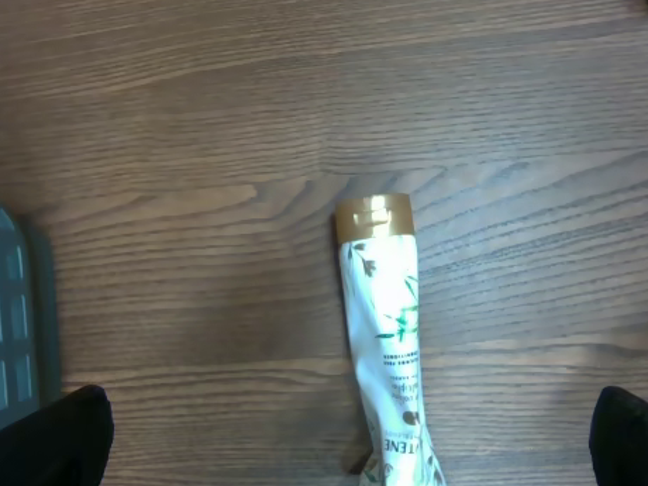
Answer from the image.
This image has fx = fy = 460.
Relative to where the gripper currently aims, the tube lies 3.3 centimeters right and 15.0 centimeters down.
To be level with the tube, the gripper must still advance 10.0 centimeters.
